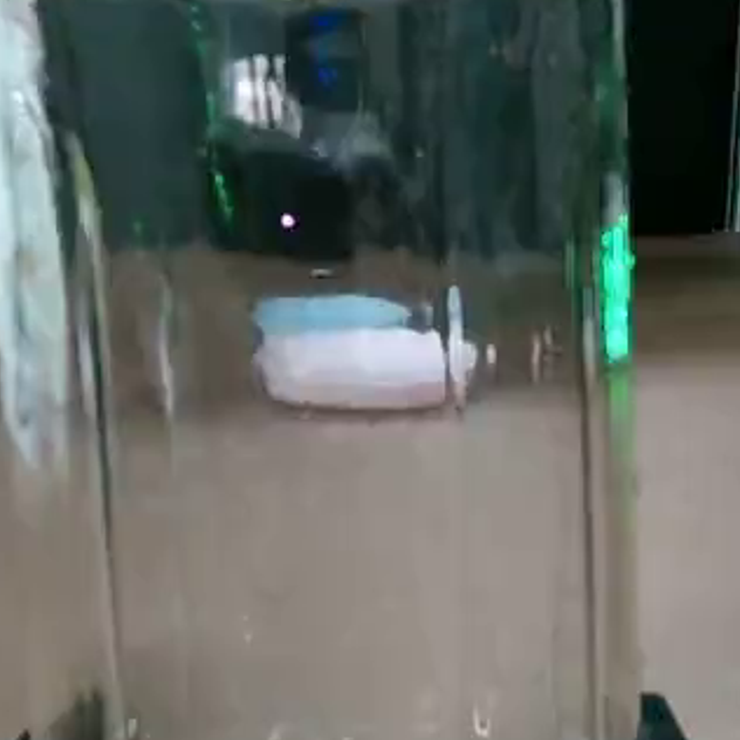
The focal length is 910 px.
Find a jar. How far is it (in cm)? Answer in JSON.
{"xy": [300, 85], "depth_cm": 10.1}
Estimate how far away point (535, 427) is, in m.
0.115
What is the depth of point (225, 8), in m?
0.098
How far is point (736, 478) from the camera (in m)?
0.369
